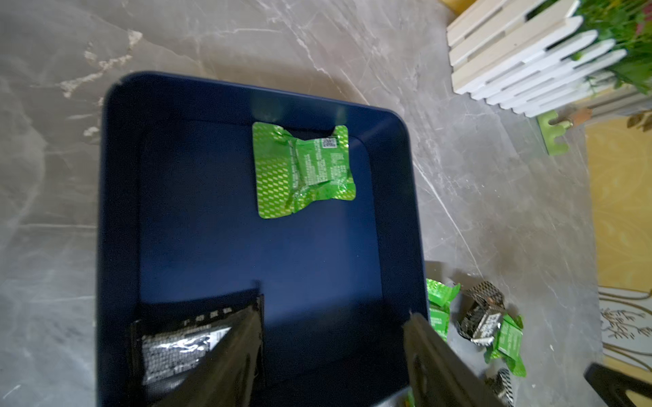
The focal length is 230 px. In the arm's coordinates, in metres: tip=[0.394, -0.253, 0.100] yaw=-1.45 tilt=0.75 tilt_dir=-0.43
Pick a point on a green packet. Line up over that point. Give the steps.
Green packet: pixel (302, 168)
Where the gripper would land: (275, 283)
Gap right in the image ~ 0.014 m
Gap up in the image ~ 0.084 m
Image right, in the arm's axes = (cos(yaw), sin(yaw)) = (cos(-1.45), sin(-1.45)) = (0.121, -0.993)
Image up, in the arm's axes = (-sin(yaw), cos(yaw)) = (0.993, 0.121)
Move = gap right * image right + gap up * image up = 0.014 * (0.121, -0.993) + 0.084 * (0.993, 0.121) = (0.085, -0.004) m
Goal = tip + move = (0.394, -0.253) + (0.085, -0.004) = (0.479, -0.257) m
Distance to move = sqrt(0.085**2 + (-0.004)**2) = 0.085 m
Lined up before moving (within 0.02 m)? 0.085 >= 0.02, so no
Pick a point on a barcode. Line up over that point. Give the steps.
Barcode: pixel (329, 143)
Where the gripper would land: (275, 283)
Gap right in the image ~ 0.038 m
Gap up in the image ~ 0.107 m
Image right, in the arm's axes = (cos(yaw), sin(yaw)) = (cos(-1.45), sin(-1.45)) = (0.121, -0.993)
Image up, in the arm's axes = (-sin(yaw), cos(yaw)) = (0.993, 0.121)
Move = gap right * image right + gap up * image up = 0.038 * (0.121, -0.993) + 0.107 * (0.993, 0.121) = (0.111, -0.025) m
Goal = tip + move = (0.394, -0.253) + (0.111, -0.025) = (0.505, -0.278) m
Distance to move = sqrt(0.111**2 + (-0.025)**2) = 0.114 m
Lined up before moving (within 0.02 m)? 0.114 >= 0.02, so no
